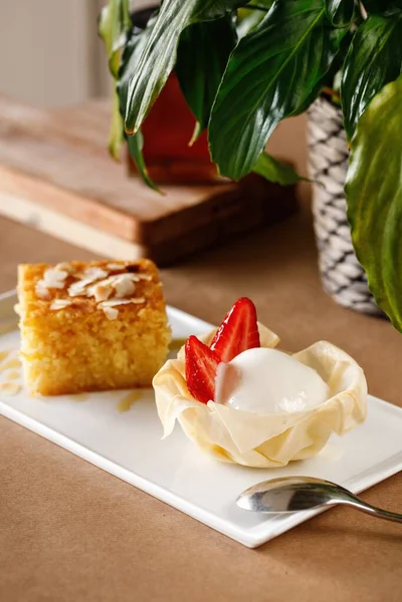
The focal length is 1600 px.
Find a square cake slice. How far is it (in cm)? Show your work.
Pixel: (90, 325)
Edges: (22, 331), (167, 319)
Apparent span = sqrt((167 - 22)**2 + (331 - 319)**2) = 145 px
True span ~ 6.9 cm
Depth = focal length * true span / apparent span = 1600 * 6.9 / 145 = 76.1 cm
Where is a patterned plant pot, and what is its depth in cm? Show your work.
Pixel: (334, 210)
Edges: (318, 99), (350, 308)
Apparent span = sqrt((350 - 318)**2 + (308 - 99)**2) = 211 px
True span ~ 11.0 cm
Depth = focal length * true span / apparent span = 1600 * 11.0 / 211 = 83.4 cm
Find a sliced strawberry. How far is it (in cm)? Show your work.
Pixel: (200, 369)
Edges: (195, 336), (205, 402)
Apparent span = sqrt((205 - 195)**2 + (402 - 336)**2) = 67 px
True span ~ 2.9 cm
Depth = focal length * true span / apparent span = 1600 * 2.9 / 67 = 69.3 cm
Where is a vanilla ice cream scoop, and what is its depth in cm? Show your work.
Pixel: (268, 383)
Edges: (216, 378), (328, 388)
Apparent span = sqrt((328 - 216)**2 + (388 - 378)**2) = 112 px
True span ~ 4.8 cm
Depth = focal length * true span / apparent span = 1600 * 4.8 / 112 = 68.6 cm
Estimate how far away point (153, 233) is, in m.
0.892
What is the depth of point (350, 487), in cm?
67.8
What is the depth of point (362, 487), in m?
0.679
